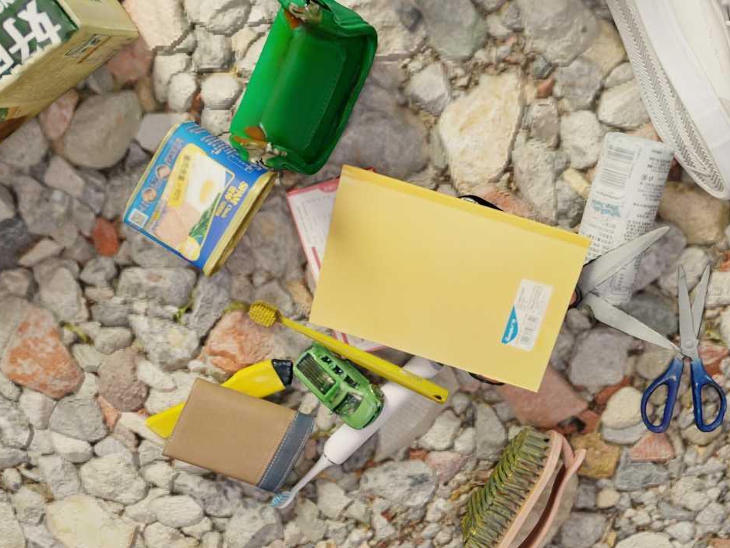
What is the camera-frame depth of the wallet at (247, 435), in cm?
64.8
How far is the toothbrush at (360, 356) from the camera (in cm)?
61.8
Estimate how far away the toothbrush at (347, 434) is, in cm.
66.7
